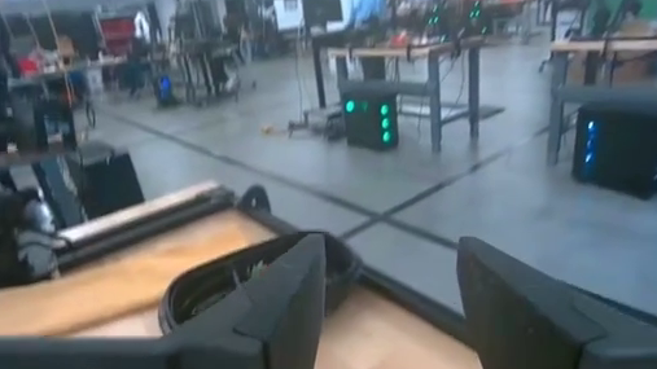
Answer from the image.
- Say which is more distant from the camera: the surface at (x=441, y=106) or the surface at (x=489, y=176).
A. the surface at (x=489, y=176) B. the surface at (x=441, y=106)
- B
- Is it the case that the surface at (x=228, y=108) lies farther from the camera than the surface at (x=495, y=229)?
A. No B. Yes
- B
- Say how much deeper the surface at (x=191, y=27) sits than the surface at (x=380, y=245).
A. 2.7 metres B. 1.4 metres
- A
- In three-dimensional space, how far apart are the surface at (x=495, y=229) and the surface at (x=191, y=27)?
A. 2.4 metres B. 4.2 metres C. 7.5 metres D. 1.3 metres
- B
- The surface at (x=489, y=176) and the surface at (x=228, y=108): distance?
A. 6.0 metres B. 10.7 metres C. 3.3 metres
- C
